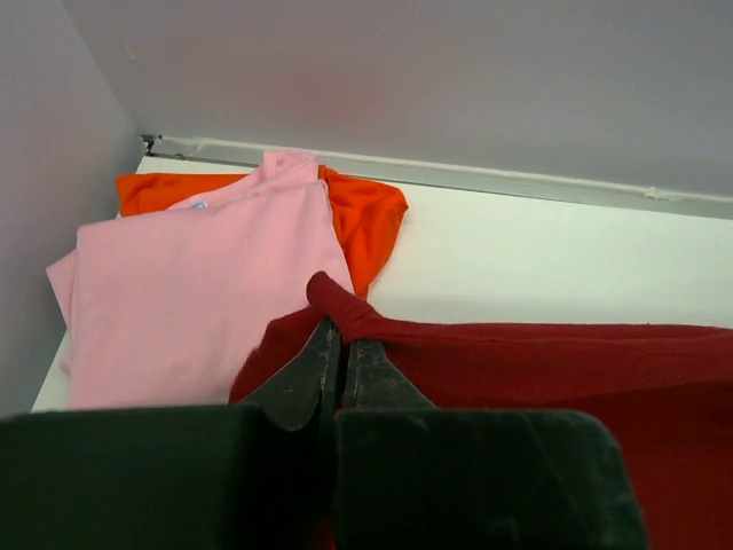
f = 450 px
> how far is the point at x=711, y=17 from the point at x=284, y=311 in real life
Answer in mm. Tell me briefly.
I'd say 410 mm.
> What's the additional depth of the point at x=490, y=169 compared with the point at x=488, y=77, in mm? Tell me briefly.
Looks like 107 mm.
> Quick one: depth of the point at x=510, y=211, in mm? Tell me briefly.
I'd say 492 mm.
> How far away does the point at x=281, y=261 sit from the point where this was shot, in mm? Tell me briefly.
Roughly 379 mm from the viewpoint.
> Where along the depth axis is the point at x=284, y=311, counting from the camera, in mm? Tell me briefly.
The camera is 366 mm from the point at x=284, y=311.
> camera to the point at x=46, y=26 distance pls
Answer in mm. Tell me briefly.
Somewhere near 389 mm.
